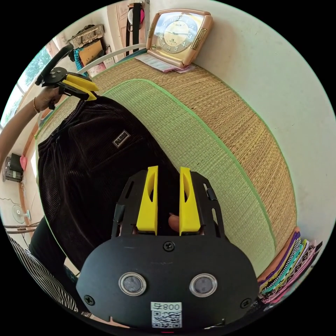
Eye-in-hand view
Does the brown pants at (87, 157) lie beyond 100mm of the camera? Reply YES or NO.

YES

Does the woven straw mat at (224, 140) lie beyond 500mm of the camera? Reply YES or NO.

NO

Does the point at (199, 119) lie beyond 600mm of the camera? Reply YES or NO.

NO

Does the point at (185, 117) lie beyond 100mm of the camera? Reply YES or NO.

YES

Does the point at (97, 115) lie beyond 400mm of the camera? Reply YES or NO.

NO

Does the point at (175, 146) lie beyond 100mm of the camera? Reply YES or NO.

YES

